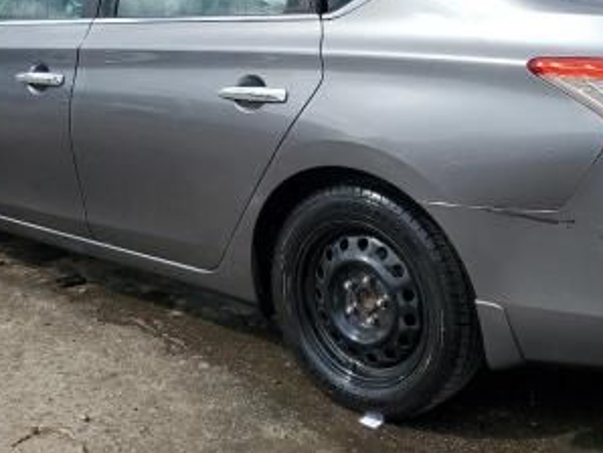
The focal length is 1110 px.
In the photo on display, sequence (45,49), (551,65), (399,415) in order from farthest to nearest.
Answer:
(45,49) → (399,415) → (551,65)

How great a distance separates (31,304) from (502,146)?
226cm

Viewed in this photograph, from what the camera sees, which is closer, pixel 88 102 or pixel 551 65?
pixel 551 65

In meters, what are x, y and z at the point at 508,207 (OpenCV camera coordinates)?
(0.52, -0.05, 2.74)

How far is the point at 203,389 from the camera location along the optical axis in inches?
140

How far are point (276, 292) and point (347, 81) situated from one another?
28.7 inches

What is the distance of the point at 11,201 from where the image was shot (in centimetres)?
420

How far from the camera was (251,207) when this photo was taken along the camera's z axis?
332cm

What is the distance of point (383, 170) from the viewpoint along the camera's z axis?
2.93 m

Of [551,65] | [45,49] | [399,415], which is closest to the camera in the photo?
[551,65]

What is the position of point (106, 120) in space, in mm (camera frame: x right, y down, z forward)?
(-645, -352, 3668)

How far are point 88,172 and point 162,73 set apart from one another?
1.69 feet

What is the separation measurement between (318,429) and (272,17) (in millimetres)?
1216

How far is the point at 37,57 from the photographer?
3918mm

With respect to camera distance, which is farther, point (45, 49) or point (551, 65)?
point (45, 49)

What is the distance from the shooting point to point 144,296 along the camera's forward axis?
432 centimetres

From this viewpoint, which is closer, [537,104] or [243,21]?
[537,104]

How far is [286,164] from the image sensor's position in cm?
316

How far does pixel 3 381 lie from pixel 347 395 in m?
1.16

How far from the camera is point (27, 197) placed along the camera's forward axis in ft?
13.5

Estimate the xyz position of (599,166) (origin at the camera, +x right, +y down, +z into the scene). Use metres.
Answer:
(0.71, -0.14, 2.60)

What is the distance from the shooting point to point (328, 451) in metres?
3.14

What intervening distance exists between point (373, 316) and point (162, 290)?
1398 mm
